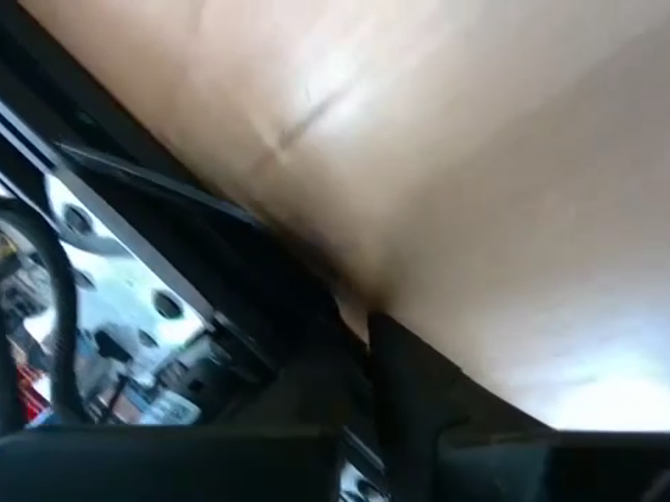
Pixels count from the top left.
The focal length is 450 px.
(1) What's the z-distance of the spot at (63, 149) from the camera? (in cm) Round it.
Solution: 9 centimetres
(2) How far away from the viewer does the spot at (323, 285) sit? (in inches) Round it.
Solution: 4 inches
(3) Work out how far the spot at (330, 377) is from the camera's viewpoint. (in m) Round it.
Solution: 0.07 metres
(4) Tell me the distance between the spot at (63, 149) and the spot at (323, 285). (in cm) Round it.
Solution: 6 centimetres
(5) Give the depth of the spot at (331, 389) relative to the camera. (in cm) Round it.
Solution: 7 centimetres
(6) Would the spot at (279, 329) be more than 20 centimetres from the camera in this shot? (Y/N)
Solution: N
